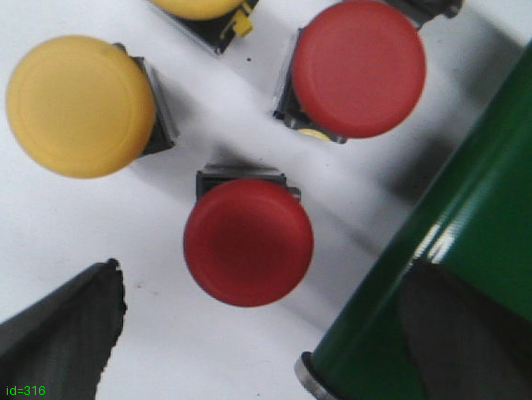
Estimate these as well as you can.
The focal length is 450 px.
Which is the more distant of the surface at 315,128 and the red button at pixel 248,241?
surface at 315,128
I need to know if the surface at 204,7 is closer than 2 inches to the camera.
No
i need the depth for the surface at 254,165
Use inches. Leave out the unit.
8.0
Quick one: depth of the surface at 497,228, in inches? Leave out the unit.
5.6
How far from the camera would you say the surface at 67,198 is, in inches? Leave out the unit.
7.8
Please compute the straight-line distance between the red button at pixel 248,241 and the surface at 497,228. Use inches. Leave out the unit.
3.0
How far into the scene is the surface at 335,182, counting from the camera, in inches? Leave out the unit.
8.1
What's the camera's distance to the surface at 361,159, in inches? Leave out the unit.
8.1
